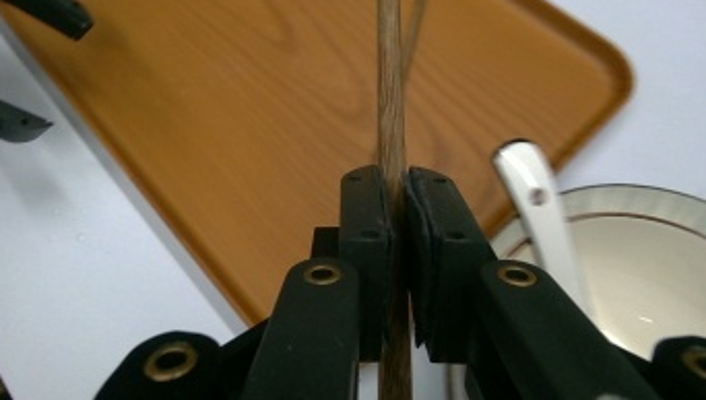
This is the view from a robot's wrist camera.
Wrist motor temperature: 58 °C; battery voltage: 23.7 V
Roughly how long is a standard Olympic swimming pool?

An Olympic swimming pool is 50 metres long.

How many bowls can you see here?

There is one bowl.

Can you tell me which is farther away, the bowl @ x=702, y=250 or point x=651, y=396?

bowl @ x=702, y=250

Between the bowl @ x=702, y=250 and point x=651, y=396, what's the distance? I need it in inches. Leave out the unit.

5.4

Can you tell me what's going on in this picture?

A black gripper is holding a thin wooden stick upright over a white surface with a brown wood-grain tray and a pale bowl with a white spoon in it.

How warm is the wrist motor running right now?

The wrist motor is at 58 °C.

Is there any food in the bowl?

No, it looks empty.

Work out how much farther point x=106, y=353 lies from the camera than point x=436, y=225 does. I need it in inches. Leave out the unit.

4.9

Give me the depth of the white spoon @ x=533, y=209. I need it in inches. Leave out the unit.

5.8

